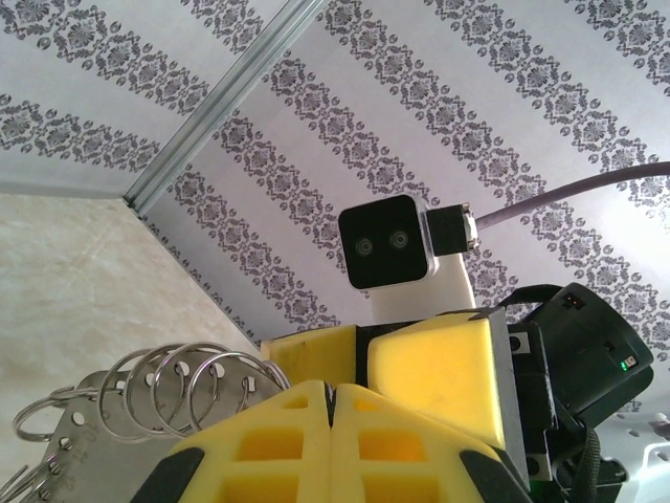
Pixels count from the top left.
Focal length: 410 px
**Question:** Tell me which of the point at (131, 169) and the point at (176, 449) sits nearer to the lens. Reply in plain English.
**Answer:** The point at (176, 449) sits closer.

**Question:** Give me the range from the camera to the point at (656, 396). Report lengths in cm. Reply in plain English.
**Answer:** 64 cm, roughly.

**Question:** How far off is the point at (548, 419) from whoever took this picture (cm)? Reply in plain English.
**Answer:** Roughly 15 cm.

